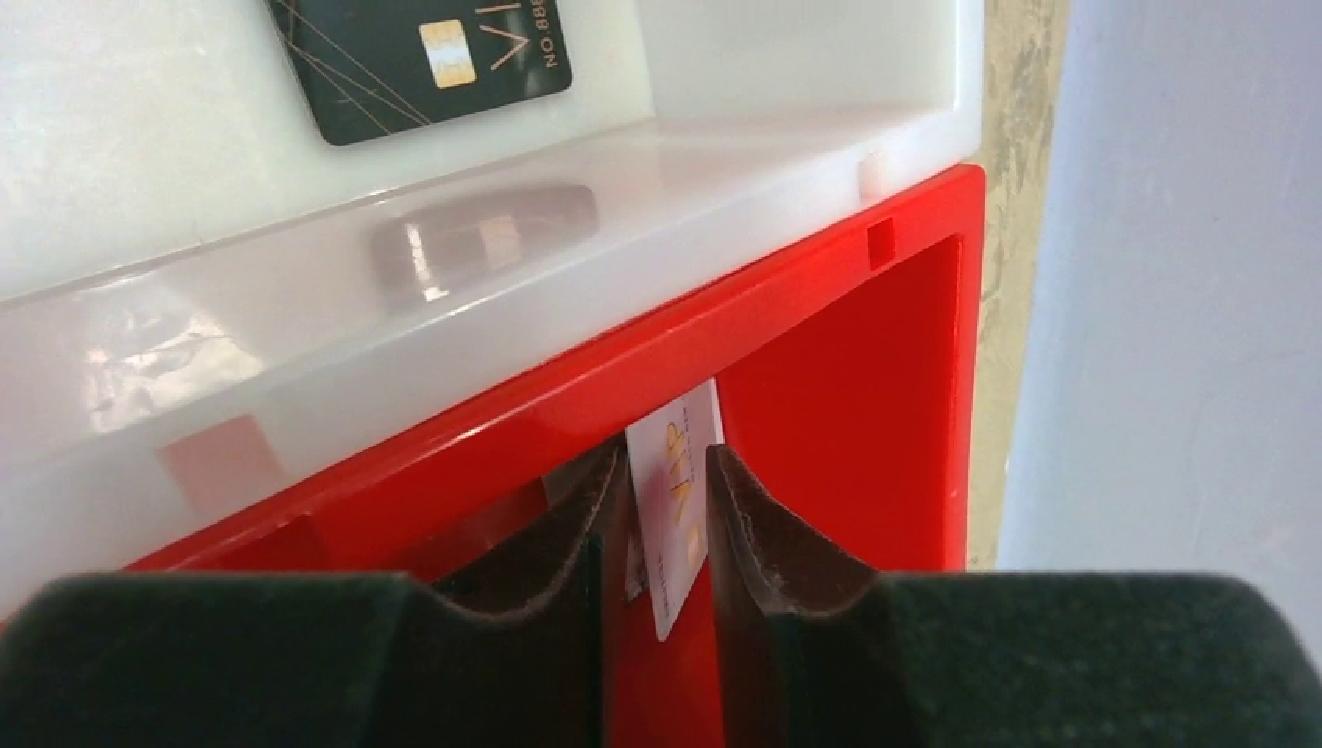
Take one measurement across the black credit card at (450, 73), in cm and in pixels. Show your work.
Real span: about 5.3 cm
Edges: (295, 73), (571, 73)
Span in the image = 571 - 295 = 276 px
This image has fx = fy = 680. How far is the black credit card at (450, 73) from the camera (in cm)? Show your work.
Depth = focal length * real span / span in the image = 680 * 5.3 / 276 = 13.1 cm
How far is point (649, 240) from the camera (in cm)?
8.3
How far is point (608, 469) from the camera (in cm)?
12.1
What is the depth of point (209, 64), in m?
0.105
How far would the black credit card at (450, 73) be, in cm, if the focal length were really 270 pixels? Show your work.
Depth = focal length * real span / span in the image = 270 * 5.3 / 276 = 5.2 cm
